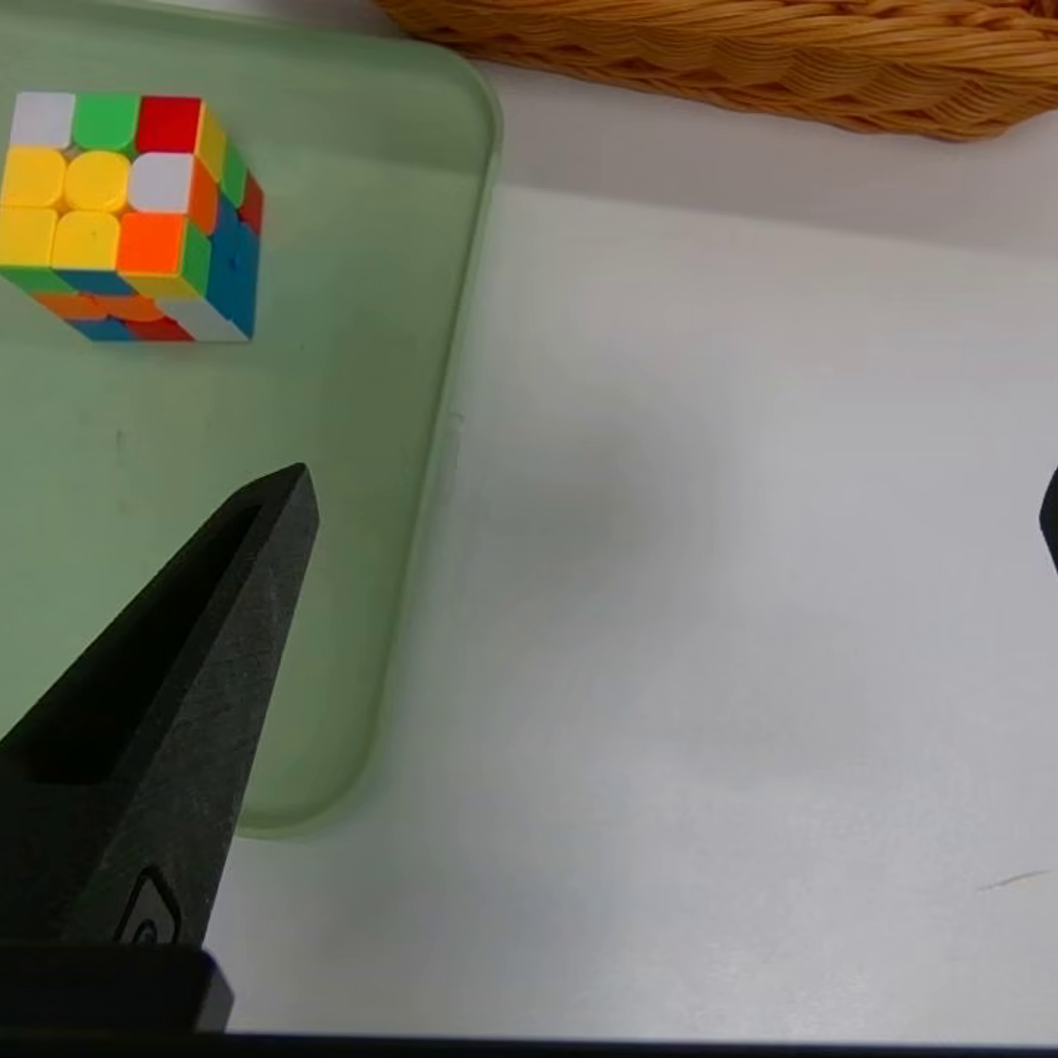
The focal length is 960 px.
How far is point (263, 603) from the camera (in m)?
0.103
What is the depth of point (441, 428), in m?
0.314
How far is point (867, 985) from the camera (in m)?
0.286
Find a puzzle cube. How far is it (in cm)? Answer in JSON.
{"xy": [132, 203], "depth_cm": 26.9}
